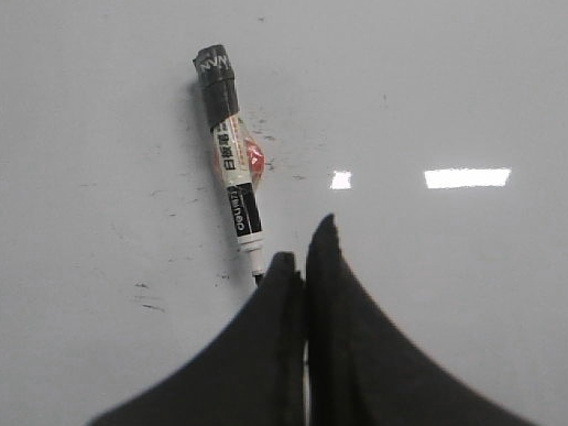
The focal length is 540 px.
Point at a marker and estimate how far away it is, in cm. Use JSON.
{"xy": [232, 140], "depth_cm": 30.2}
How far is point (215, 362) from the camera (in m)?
0.074
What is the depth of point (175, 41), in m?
0.333
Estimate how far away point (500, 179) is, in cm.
32.8
